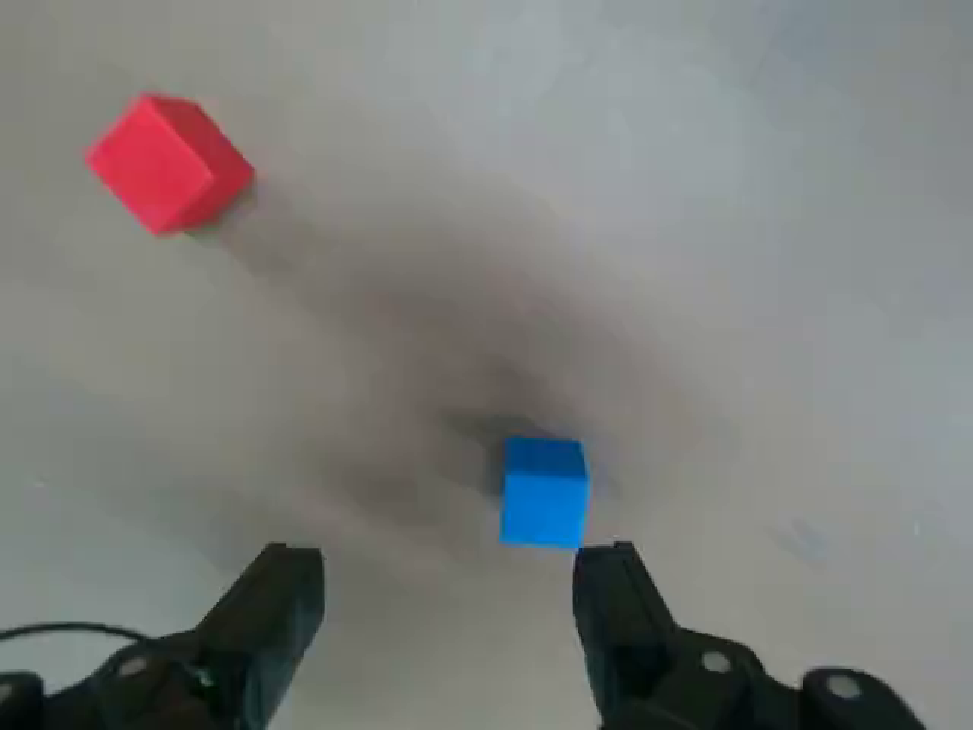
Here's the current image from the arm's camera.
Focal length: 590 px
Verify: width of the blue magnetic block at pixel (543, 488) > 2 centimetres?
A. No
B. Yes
B. Yes
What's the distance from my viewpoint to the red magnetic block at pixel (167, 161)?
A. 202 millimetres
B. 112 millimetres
A. 202 millimetres
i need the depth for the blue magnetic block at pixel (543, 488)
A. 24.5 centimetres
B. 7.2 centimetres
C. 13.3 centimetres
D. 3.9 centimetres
A. 24.5 centimetres
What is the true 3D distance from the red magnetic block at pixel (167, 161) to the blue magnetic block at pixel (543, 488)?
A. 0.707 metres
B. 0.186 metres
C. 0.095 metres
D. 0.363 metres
B. 0.186 metres
